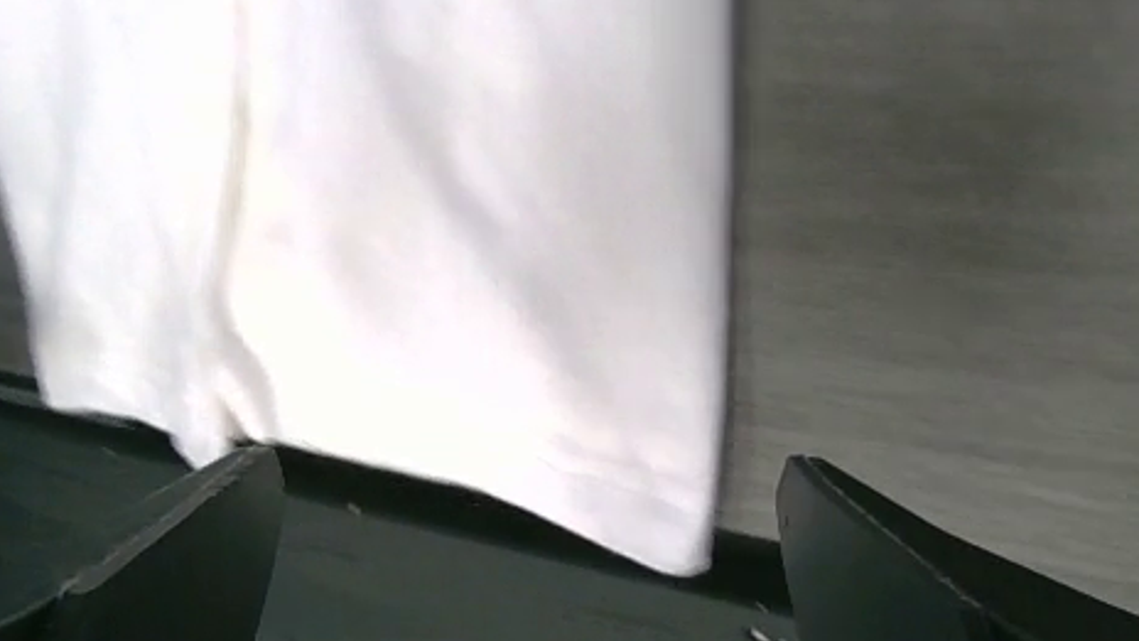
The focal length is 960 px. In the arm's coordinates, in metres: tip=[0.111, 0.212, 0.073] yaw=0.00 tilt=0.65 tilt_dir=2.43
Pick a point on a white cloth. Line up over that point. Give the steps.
White cloth: pixel (420, 219)
Going straight down, the gripper lands at: (699, 319)
Error right in the image ≈ -0.068 m
Error up in the image ≈ 0.012 m
Image right, in the arm's axes = (cos(yaw), sin(yaw)) = (cos(0.00), sin(0.00)) = (1.000, 0.000)
Image up, in the arm's axes = (-sin(yaw), cos(yaw)) = (0.000, 1.000)
Move = error right × image right + error up × image up = -0.068 × (1.000, 0.000) + 0.012 × (0.000, 1.000) = (-0.068, 0.012) m
Goal = tip + move = (0.111, 0.212) + (-0.068, 0.012) = (0.043, 0.224) m
Length of the move = √((-0.068)² + 0.012²) = 0.069 m
Lined up before moving (within 0.02 m)? 0.069 ≥ 0.02, so no
